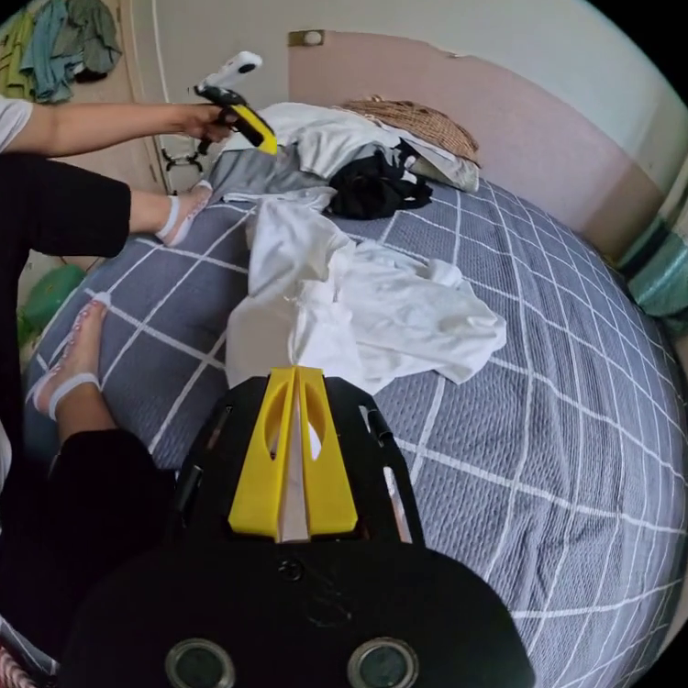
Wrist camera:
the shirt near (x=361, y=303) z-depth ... 393 millimeters
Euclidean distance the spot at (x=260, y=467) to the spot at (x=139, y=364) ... 396 millimeters
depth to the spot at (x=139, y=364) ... 325 millimeters
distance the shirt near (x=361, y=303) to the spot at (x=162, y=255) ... 448 millimeters
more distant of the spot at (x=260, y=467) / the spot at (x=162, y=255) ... the spot at (x=162, y=255)
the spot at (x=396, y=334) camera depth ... 362 millimeters
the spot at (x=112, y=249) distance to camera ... 353 millimeters
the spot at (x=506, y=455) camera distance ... 314 millimeters
